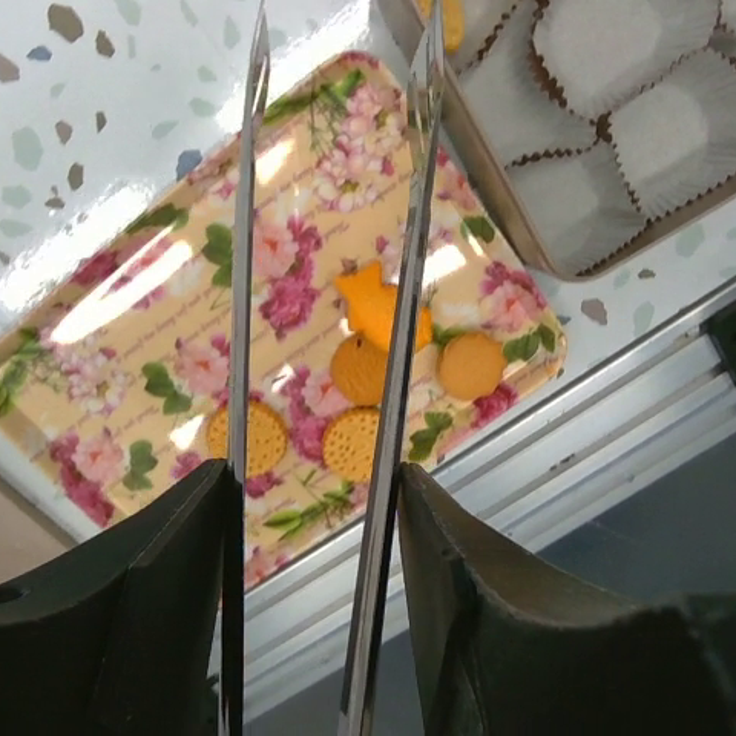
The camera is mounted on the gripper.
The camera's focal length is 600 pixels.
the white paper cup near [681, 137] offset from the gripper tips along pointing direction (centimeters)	22
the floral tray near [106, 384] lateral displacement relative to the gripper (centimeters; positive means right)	-13
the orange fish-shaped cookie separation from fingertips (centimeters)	19
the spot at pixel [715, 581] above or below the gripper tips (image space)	below
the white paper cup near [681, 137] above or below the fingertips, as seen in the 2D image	above
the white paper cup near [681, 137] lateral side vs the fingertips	right
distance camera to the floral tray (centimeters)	35
